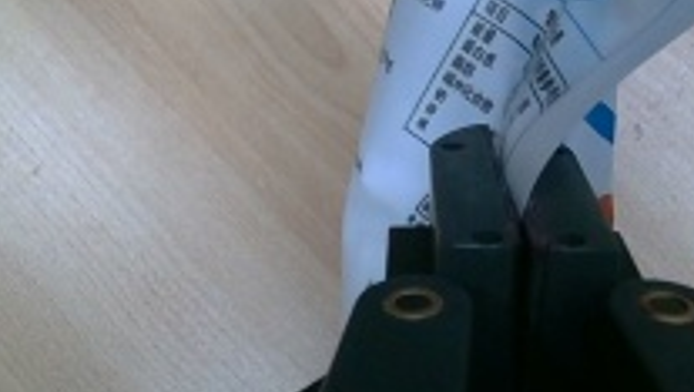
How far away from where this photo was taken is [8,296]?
0.214 metres

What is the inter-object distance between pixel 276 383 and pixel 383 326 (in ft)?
0.462

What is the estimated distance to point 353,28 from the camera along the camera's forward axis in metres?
0.212

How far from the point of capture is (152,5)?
0.715 feet

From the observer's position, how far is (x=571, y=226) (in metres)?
0.082

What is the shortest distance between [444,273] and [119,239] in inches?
5.93

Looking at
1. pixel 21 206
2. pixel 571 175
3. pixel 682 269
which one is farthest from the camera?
pixel 21 206

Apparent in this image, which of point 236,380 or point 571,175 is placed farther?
point 236,380

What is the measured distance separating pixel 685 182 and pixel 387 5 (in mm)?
100

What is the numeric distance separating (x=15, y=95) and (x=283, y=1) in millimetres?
81

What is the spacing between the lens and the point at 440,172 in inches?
3.81

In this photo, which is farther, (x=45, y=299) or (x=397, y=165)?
(x=45, y=299)

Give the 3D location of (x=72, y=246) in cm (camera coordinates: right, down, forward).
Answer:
(-7.5, 1.4, 21.3)

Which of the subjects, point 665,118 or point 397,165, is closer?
point 397,165

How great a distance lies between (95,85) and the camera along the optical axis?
0.217m

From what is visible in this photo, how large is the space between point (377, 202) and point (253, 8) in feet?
0.306

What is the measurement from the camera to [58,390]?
21.0 centimetres

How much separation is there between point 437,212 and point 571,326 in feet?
0.066

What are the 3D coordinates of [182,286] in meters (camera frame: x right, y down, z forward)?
(-0.044, 0.025, 0.209)

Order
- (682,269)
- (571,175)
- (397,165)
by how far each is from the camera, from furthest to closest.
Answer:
1. (682,269)
2. (397,165)
3. (571,175)

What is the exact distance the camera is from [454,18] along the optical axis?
0.389 feet

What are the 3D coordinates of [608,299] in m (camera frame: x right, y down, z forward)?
(0.027, 0.011, 0.072)

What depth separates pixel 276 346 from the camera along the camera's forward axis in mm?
205
